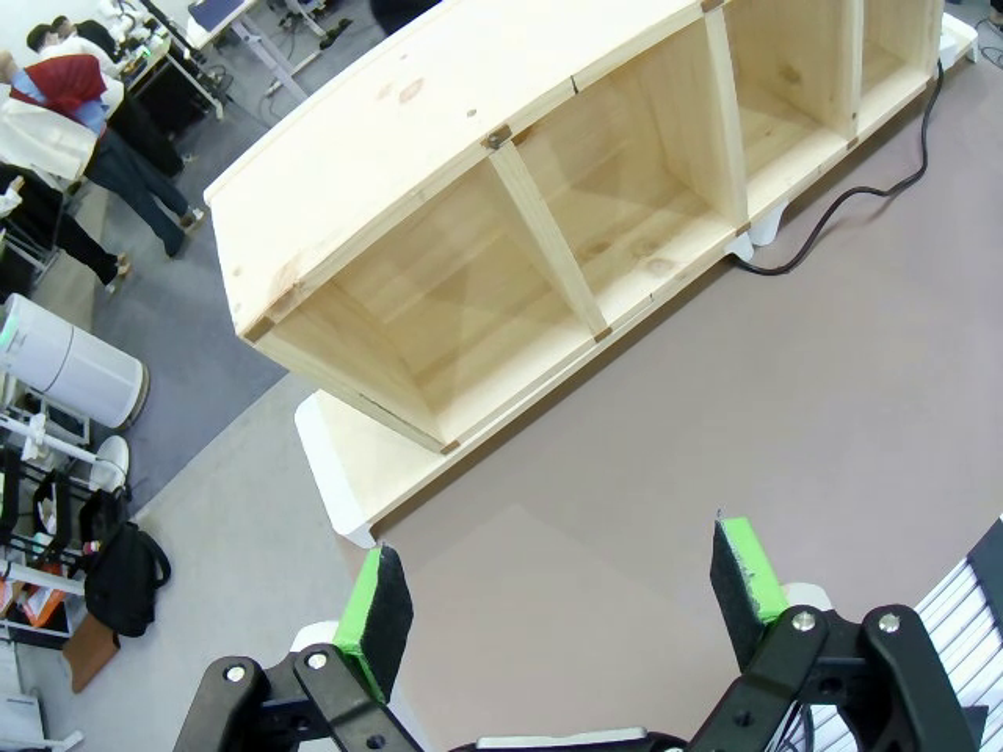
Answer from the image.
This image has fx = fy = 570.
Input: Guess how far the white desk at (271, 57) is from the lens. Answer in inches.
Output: 96.4
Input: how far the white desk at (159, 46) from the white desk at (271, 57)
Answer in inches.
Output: 64.6
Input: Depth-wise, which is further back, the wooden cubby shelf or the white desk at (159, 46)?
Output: white desk
